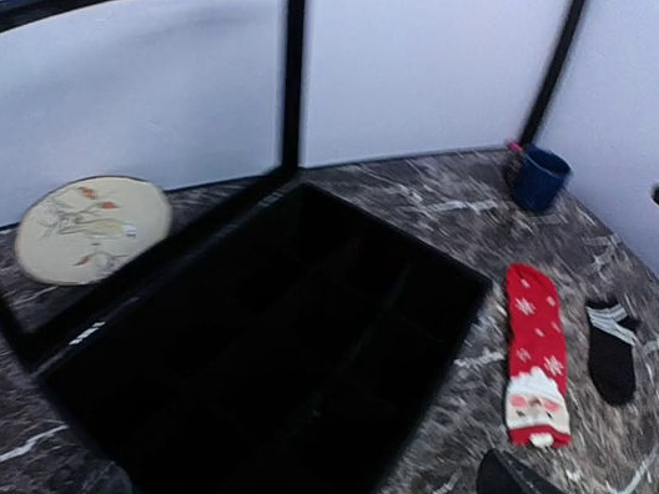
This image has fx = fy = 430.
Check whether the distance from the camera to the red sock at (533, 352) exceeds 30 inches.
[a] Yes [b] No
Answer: b
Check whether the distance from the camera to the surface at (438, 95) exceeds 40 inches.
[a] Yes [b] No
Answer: b
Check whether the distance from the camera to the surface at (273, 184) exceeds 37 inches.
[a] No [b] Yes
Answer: a
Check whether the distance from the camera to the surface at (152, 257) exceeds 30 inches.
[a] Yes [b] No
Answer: b
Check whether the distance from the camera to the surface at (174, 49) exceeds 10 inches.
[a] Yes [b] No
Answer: a
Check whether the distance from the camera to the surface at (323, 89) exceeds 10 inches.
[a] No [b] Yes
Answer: b
